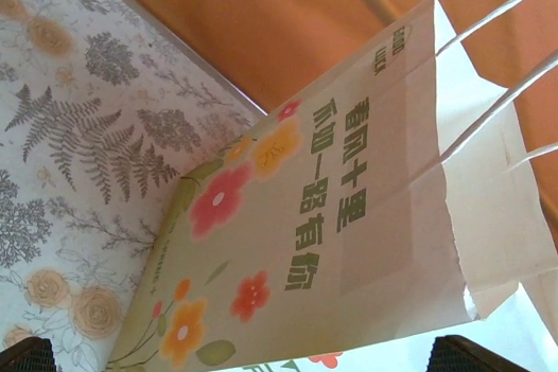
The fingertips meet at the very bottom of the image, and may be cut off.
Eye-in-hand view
The paper bag @ (327, 238) is on the left or the right of the end effector? right
fingertips to the paper bag @ (327, 238), forward component along the approach axis only (m)? 0.095
